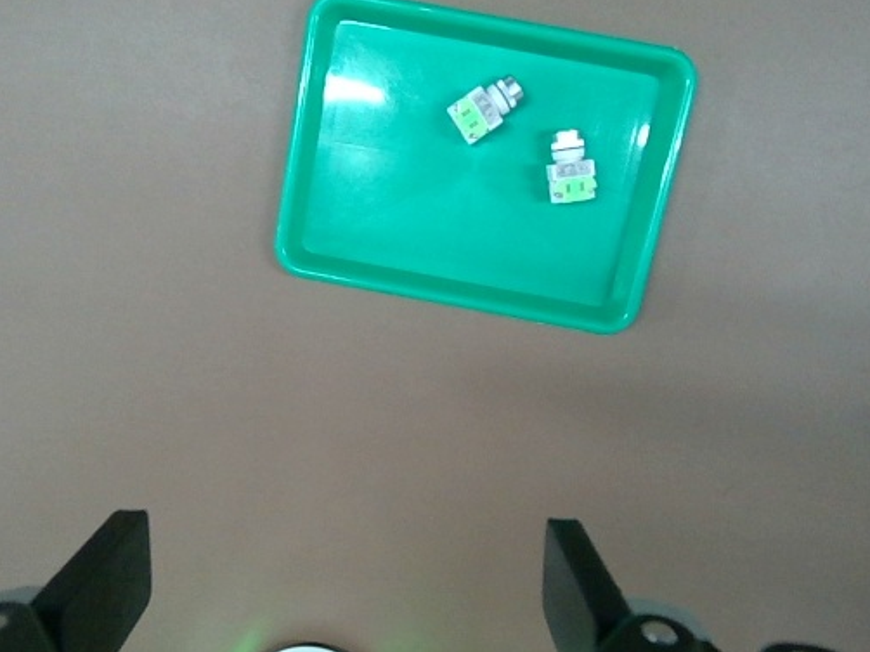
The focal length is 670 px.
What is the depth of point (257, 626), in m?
0.728
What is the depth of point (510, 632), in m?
0.713
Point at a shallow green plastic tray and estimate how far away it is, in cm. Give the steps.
Position in the image: (394, 207)
Opposite edges: (294, 127), (665, 196)
Apparent size = √((665 − 294)² + (196 − 127)²) = 377 px
Actual size ≈ 33.3 cm
Distance from the camera = focal length × actual size ÷ apparent size = 670 × 33.3 ÷ 377 = 59.2 cm
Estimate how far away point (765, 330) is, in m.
0.632
